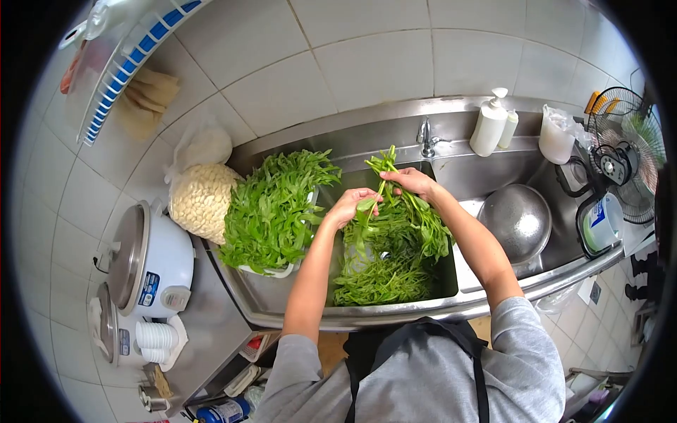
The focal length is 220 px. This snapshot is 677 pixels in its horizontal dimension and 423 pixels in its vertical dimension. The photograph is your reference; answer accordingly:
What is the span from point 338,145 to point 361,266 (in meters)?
0.524

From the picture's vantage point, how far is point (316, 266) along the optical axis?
0.377 m

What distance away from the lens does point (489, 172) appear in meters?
0.757

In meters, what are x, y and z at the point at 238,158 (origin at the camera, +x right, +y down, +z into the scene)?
(-0.398, -0.225, 0.739)

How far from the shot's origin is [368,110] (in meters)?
0.604

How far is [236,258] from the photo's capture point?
0.564 m

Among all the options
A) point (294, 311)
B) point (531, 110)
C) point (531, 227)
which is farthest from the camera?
point (531, 227)

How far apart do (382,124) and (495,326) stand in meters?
0.655

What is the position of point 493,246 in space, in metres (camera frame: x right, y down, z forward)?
(0.252, 0.049, 0.293)

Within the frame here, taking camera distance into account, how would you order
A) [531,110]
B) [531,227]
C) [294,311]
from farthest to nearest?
[531,227]
[531,110]
[294,311]

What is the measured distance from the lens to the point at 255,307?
59.0cm

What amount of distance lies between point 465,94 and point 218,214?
0.870 meters

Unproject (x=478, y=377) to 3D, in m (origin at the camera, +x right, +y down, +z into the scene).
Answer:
(0.154, 0.182, 0.156)

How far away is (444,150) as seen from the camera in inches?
26.64

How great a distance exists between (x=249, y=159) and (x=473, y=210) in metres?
0.991

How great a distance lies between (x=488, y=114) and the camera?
45.3 cm

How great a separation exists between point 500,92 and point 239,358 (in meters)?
1.362

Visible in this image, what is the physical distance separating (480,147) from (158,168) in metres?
1.149

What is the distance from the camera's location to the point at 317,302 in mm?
359

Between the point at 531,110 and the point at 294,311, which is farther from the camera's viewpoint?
the point at 531,110

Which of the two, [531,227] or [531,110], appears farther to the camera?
[531,227]

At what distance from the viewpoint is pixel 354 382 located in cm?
21.8
